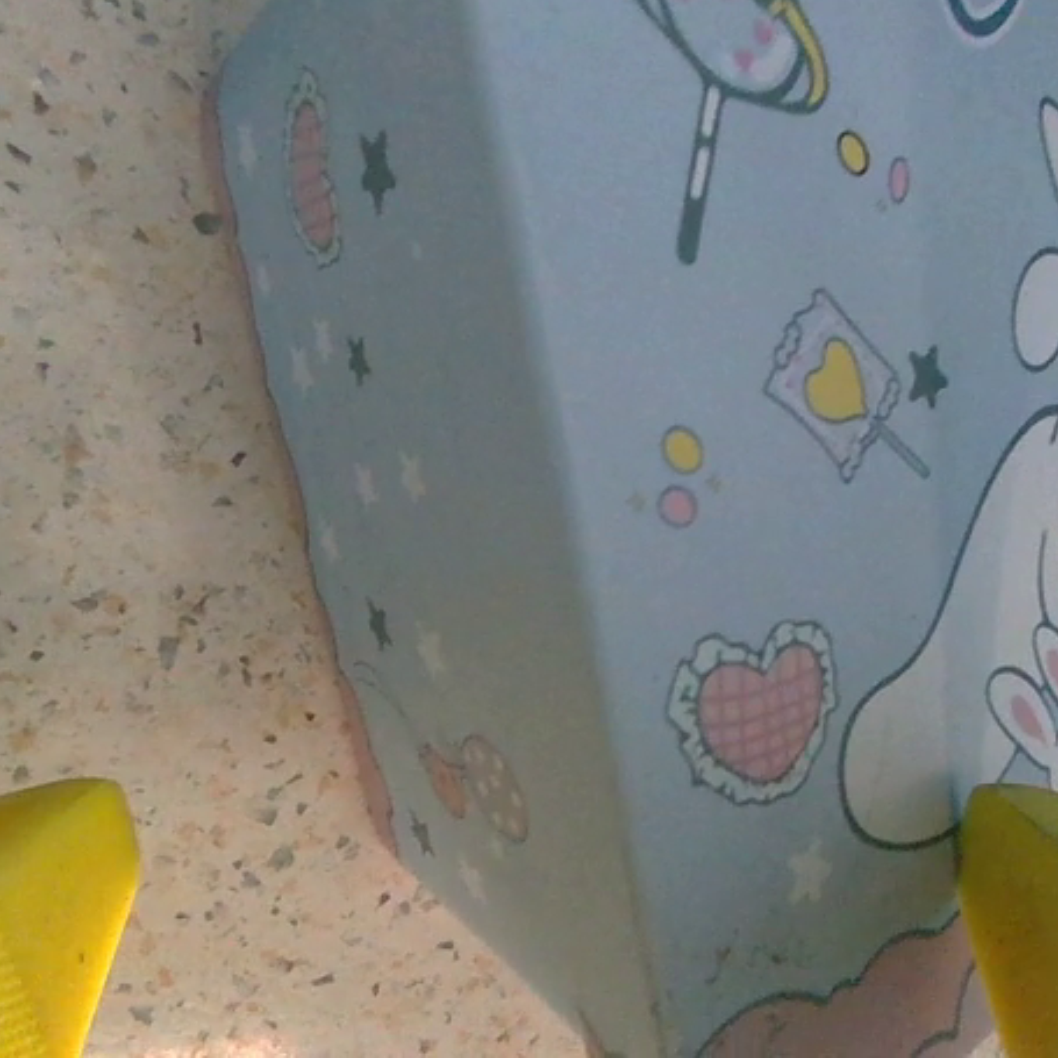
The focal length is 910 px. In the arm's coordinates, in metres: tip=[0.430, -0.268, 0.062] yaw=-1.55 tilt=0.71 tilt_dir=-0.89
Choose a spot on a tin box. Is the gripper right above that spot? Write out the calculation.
Tin box: at (780, 405)
Going straight down, the gripper lands at: (537, 831)
Offset right in the picture ≈ 0.007 m
Offset up in the picture ≈ 0.043 m
Picture right, in the arm's axes = (cos(yaw), sin(yaw)) = (cos(-1.55), sin(-1.55)) = (0.021, -1.000)
Picture up, in the arm's axes = (-sin(yaw), cos(yaw)) = (1.000, 0.021)
Move = offset right · picture right + offset up · picture up = 0.007 · (0.021, -1.000) + 0.043 · (1.000, 0.021) = (0.043, -0.006) m
Goal = tip + move = (0.430, -0.268) + (0.043, -0.006) = (0.473, -0.274) m
Length of the move = √(0.043² + (-0.006)²) = 0.043 m
Lined up (within 0.02 m)? 0.043 ≥ 0.02, so no
